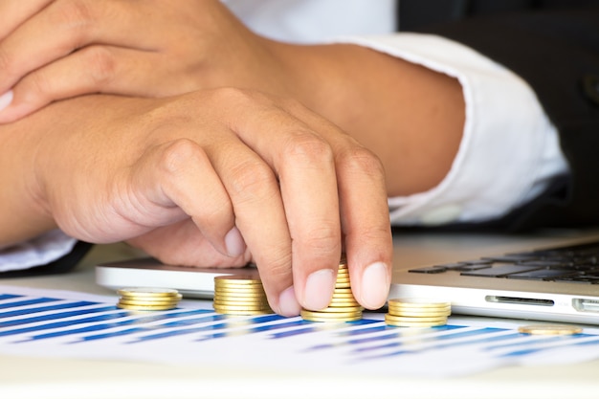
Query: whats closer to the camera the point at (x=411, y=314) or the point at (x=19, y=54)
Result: The point at (x=411, y=314)
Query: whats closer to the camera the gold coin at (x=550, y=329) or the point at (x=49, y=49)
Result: The gold coin at (x=550, y=329)
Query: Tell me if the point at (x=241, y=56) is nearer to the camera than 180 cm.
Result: Yes
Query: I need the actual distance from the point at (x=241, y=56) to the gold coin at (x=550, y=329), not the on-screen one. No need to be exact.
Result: About 26 cm
